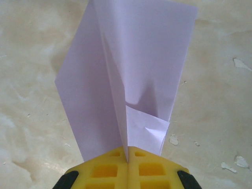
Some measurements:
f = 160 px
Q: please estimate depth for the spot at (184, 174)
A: 61 millimetres
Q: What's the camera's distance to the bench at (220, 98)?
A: 116 millimetres
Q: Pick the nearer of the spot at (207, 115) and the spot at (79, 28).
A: the spot at (207, 115)
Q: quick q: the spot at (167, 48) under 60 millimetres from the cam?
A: no
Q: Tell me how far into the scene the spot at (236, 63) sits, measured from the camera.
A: 119 millimetres
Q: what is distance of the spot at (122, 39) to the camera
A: 131 millimetres
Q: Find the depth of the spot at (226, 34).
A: 124 millimetres
